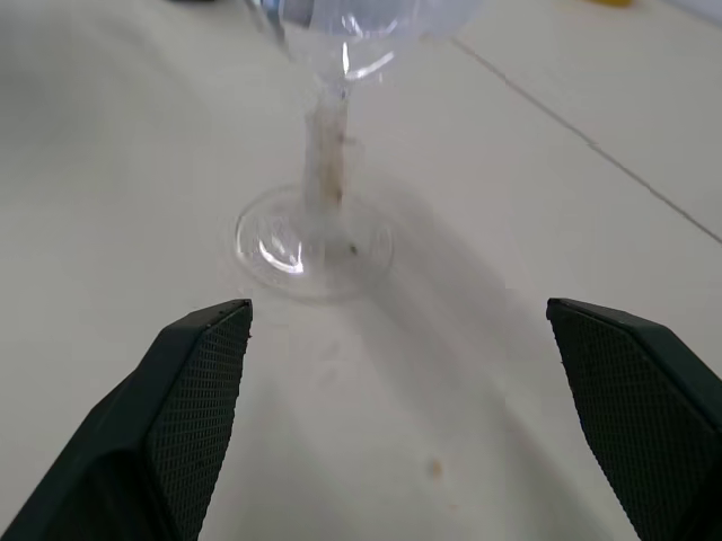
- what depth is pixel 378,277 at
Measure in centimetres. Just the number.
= 19.1
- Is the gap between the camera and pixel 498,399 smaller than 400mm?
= yes
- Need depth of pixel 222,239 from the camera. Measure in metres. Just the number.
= 0.190
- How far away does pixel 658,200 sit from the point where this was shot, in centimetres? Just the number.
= 26.4
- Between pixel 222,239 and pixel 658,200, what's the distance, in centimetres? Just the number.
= 25.2
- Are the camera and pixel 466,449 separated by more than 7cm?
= yes
